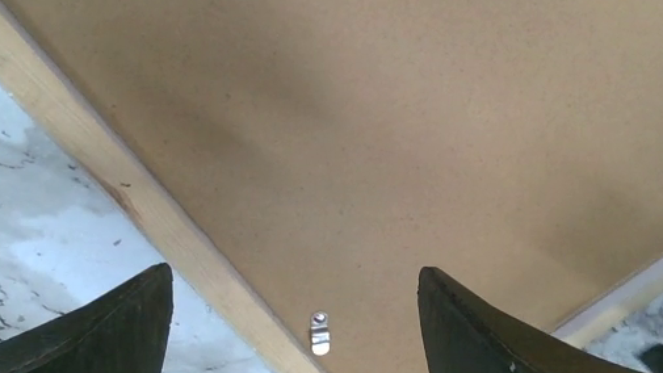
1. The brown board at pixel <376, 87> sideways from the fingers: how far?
0.030 m to the right
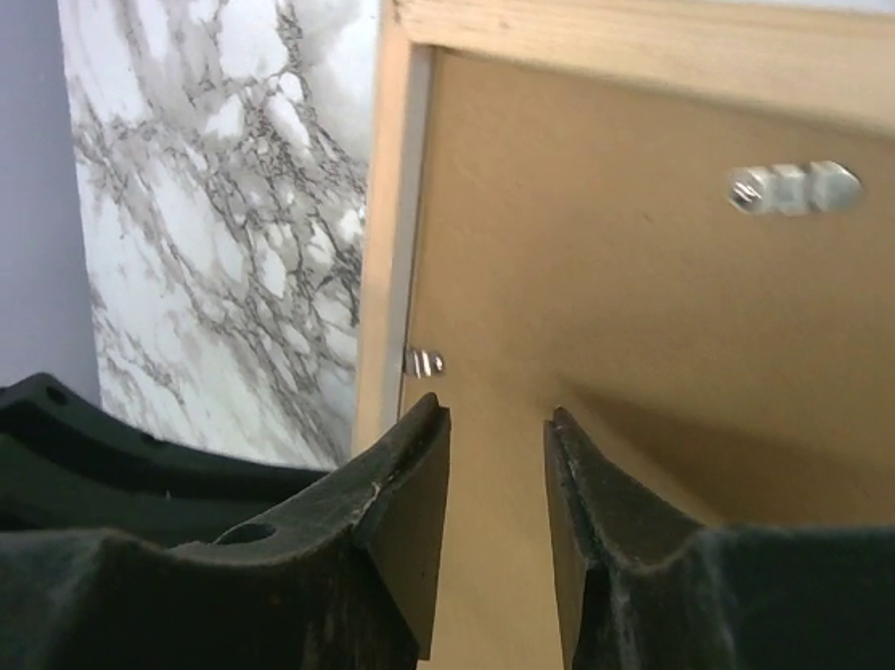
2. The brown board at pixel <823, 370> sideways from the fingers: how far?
0.063 m to the right
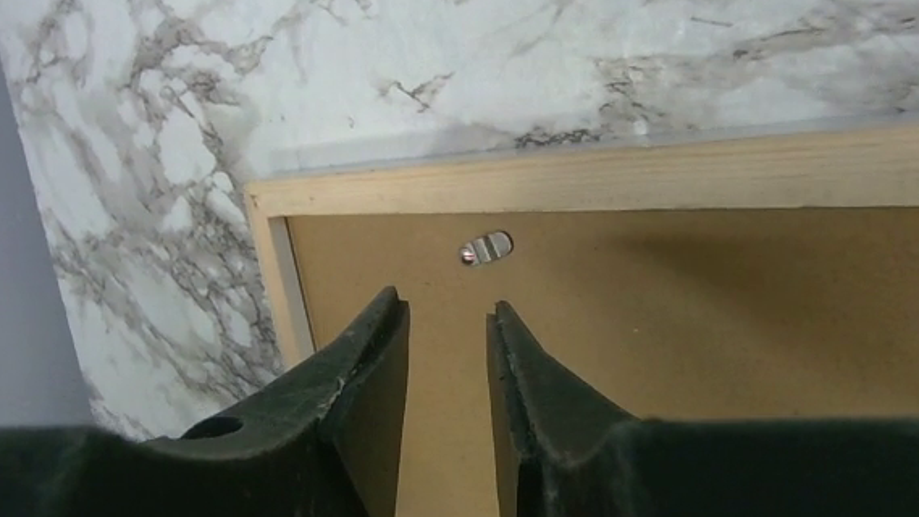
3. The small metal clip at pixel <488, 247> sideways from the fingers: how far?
0.012 m to the right
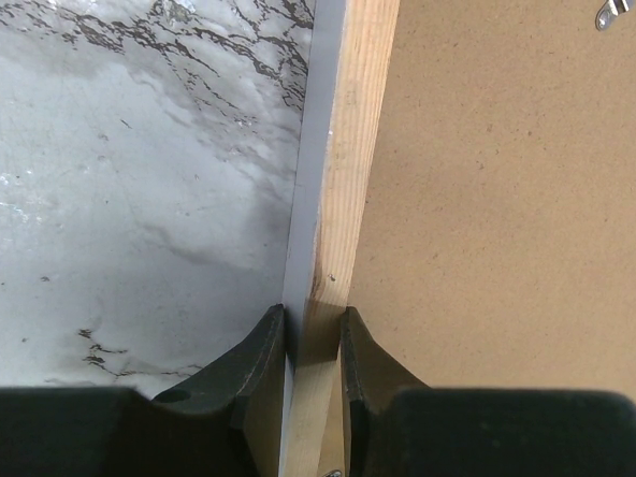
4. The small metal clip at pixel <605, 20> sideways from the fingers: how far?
0.111 m to the right
